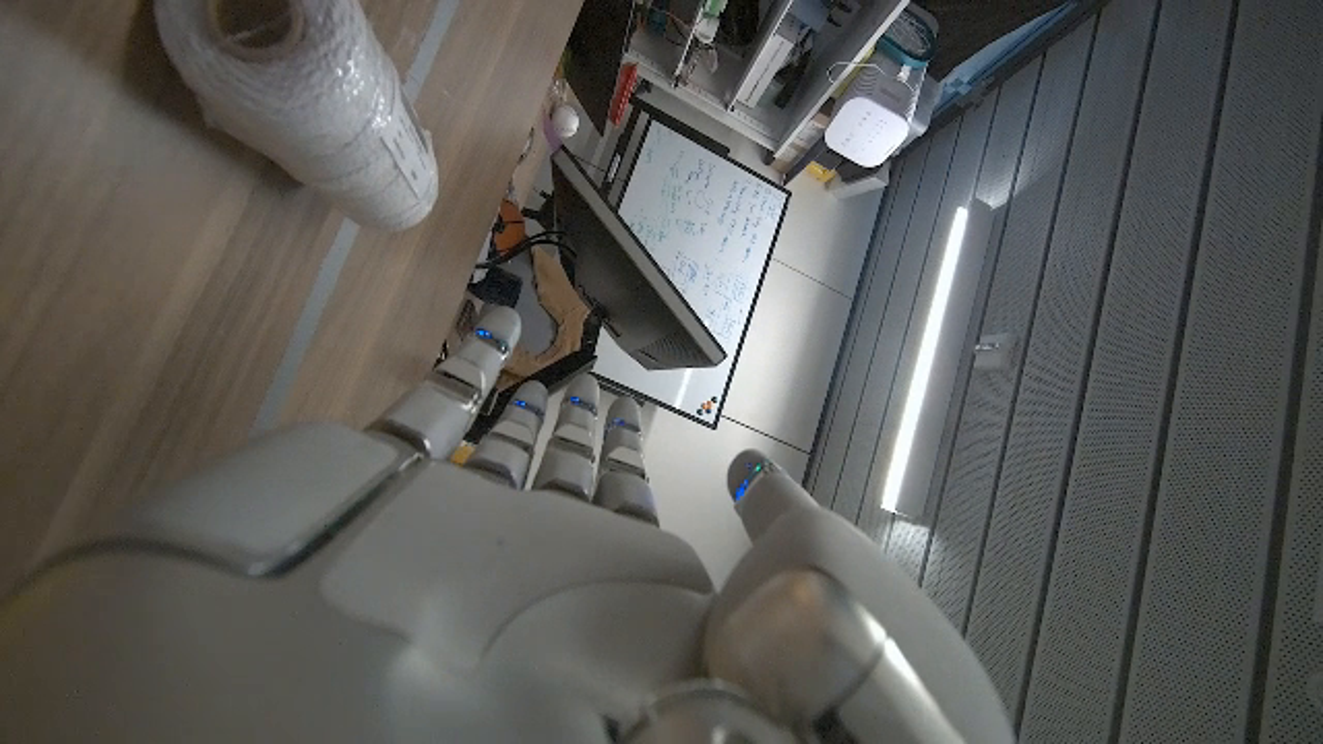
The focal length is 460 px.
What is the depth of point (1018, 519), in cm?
139.9
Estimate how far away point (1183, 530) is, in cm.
105.1
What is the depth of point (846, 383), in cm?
240.6
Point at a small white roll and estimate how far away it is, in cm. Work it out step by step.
Location: (282, 63)
Endpoints: (240, 138), (385, 54)
Size in pixels = √((385 − 240)² + (138 − 54)²) = 168 px
Actual size ≈ 4.8 cm
Distance from the camera = focal length × actual size / size in pixels = 460 × 4.8 / 168 = 13.1 cm
